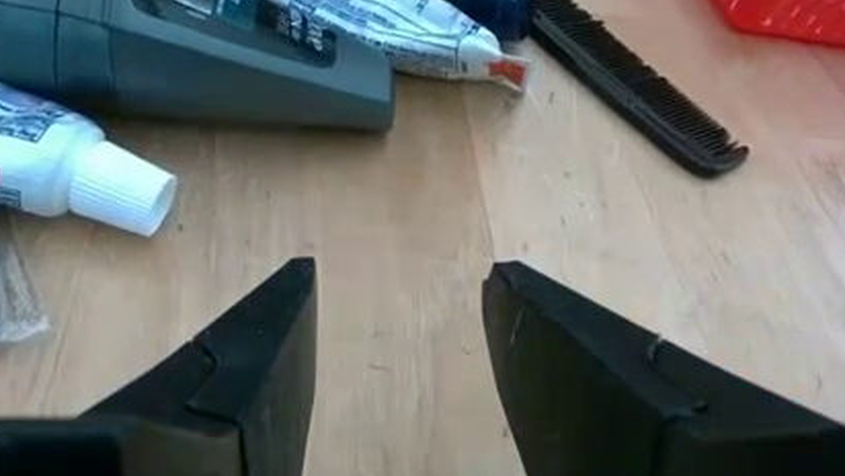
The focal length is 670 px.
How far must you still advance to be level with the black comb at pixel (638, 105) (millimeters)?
about 102 mm

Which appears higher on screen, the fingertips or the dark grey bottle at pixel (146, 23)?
the dark grey bottle at pixel (146, 23)

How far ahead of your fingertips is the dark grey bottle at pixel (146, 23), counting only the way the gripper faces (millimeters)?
about 54 mm

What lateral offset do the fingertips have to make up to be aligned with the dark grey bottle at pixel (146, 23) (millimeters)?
left 53 mm

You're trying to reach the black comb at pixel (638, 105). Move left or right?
right

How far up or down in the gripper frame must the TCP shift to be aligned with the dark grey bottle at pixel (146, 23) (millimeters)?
up 35 mm

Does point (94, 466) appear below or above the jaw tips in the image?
below

